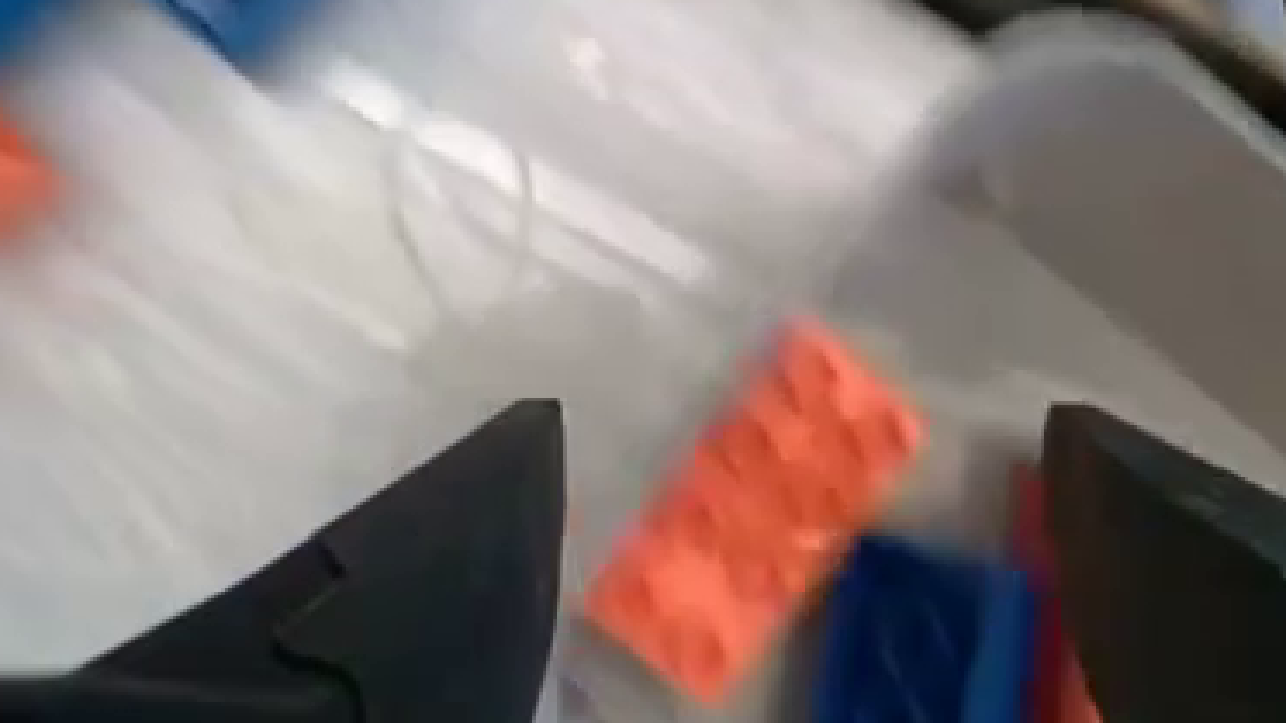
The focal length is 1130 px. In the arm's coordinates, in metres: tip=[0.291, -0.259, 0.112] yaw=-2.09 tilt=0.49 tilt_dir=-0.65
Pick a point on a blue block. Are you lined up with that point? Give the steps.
Blue block: at (907, 683)
Going straight down, the gripper lands at: (717, 440)
Offset right in the image ~ 0.033 m
Offset up in the image ~ -0.041 m
Image right, in the arm's axes = (cos(yaw), sin(yaw)) = (cos(-2.09), sin(-2.09)) = (-0.496, -0.868)
Image up, in the arm's axes = (-sin(yaw), cos(yaw)) = (0.868, -0.496)
Move = offset right * image right + offset up * image up = 0.033 * (-0.496, -0.868) + (-0.041) * (0.868, -0.496) = (-0.052, -0.008) m
New position = tip + move = (0.291, -0.259) + (-0.052, -0.008) = (0.239, -0.267) m
Length of the move = sqrt((-0.052)**2 + (-0.008)**2) = 0.053 m
Lined up (within 0.02 m)? 0.053 >= 0.02, so no
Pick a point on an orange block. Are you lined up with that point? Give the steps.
Orange block: at (758, 510)
Going straight down, the gripper lands at: (717, 440)
Offset right in the image ~ 0.007 m
Offset up in the image ~ -0.012 m
Image right, in the arm's axes = (cos(yaw), sin(yaw)) = (cos(-2.09), sin(-2.09)) = (-0.496, -0.868)
Image up, in the arm's axes = (-sin(yaw), cos(yaw)) = (0.868, -0.496)
Move = offset right * image right + offset up * image up = 0.007 * (-0.496, -0.868) + (-0.012) * (0.868, -0.496) = (-0.014, 0.000) m
New position = tip + move = (0.291, -0.259) + (-0.014, 0.000) = (0.277, -0.259) m
Length of the move = sqrt((-0.014)**2 + 0.000**2) = 0.014 m
Lined up (within 0.02 m)? 0.014 < 0.02, so yes
